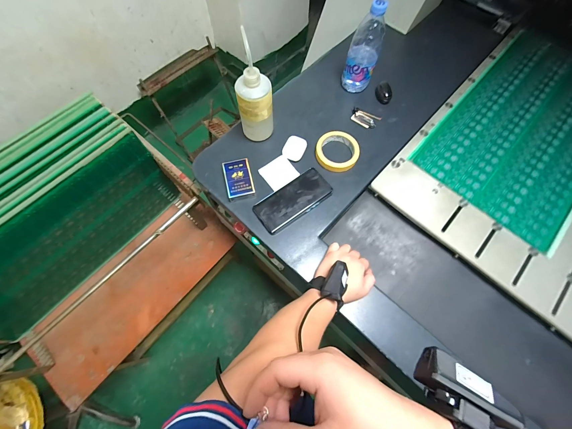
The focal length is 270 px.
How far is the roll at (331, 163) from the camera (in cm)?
61.5
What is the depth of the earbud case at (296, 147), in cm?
62.0
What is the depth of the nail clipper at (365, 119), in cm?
66.7
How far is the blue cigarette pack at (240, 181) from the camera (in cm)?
58.3
